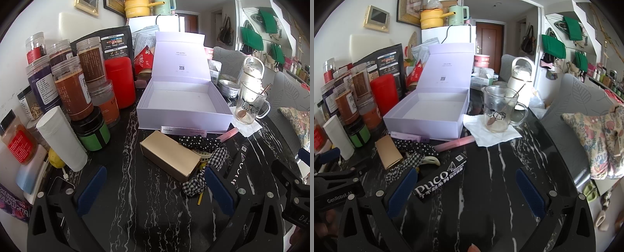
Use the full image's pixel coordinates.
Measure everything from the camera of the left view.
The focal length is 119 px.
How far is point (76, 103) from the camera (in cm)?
17.9
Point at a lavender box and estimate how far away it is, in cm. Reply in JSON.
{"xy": [183, 99], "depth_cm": 38.2}
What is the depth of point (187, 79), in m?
0.394
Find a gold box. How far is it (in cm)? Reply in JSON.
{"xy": [170, 155], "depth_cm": 18.6}
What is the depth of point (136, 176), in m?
0.200
